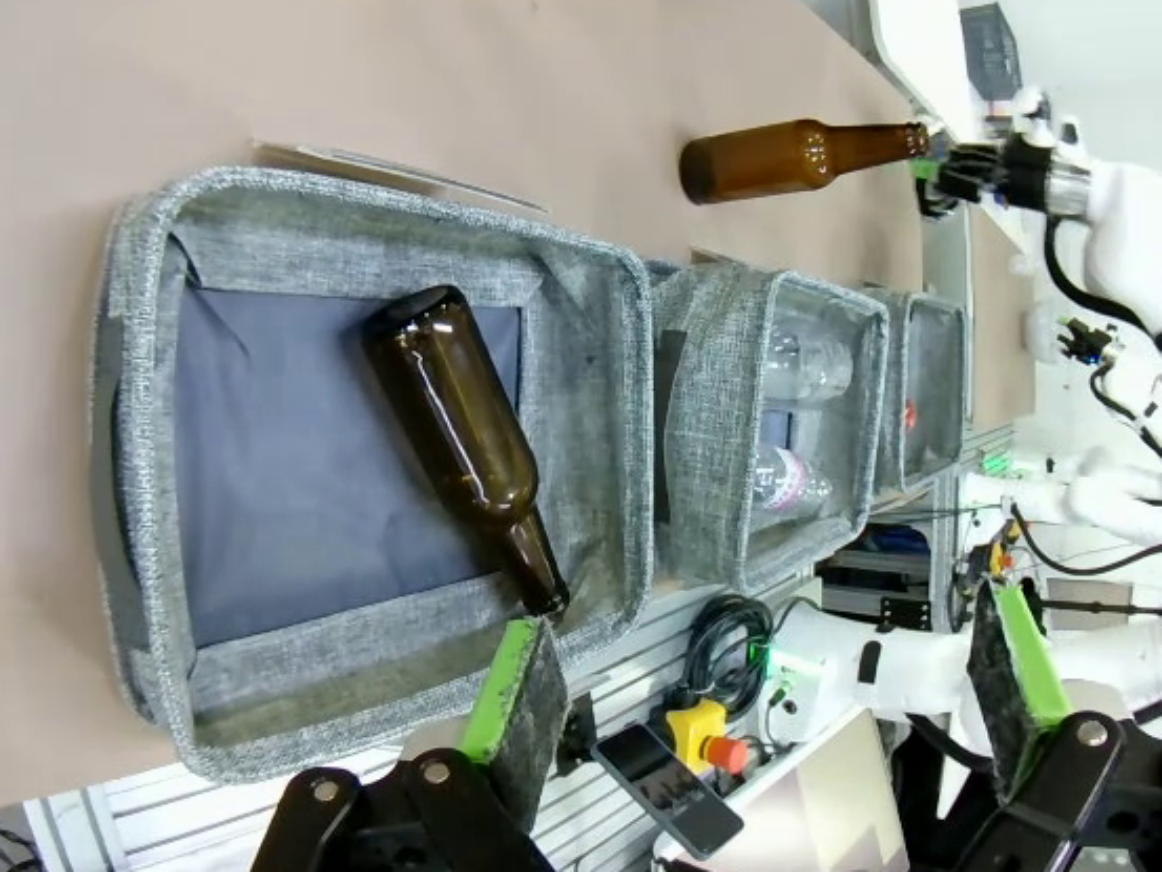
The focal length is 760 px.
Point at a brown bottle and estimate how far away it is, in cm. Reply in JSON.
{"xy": [425, 347], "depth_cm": 34.9}
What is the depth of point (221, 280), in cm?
29.7
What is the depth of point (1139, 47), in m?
2.47
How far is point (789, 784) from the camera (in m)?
0.96
